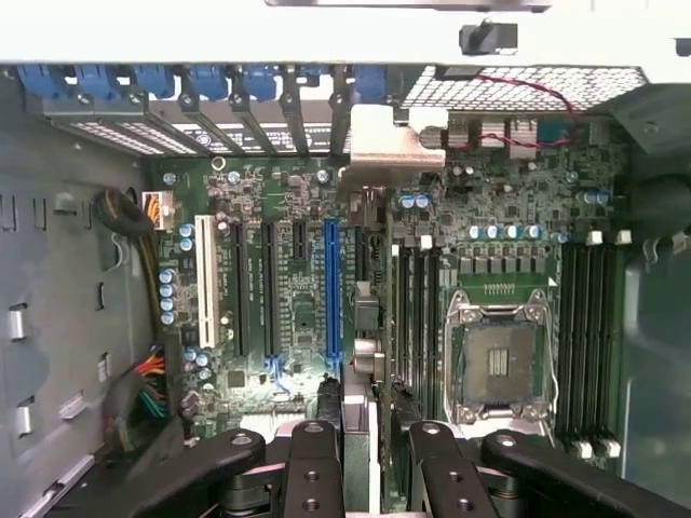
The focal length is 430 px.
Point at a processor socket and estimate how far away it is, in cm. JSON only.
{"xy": [499, 362], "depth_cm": 29.7}
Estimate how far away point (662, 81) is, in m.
0.151
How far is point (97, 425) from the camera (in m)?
0.218
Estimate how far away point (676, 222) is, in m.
0.254
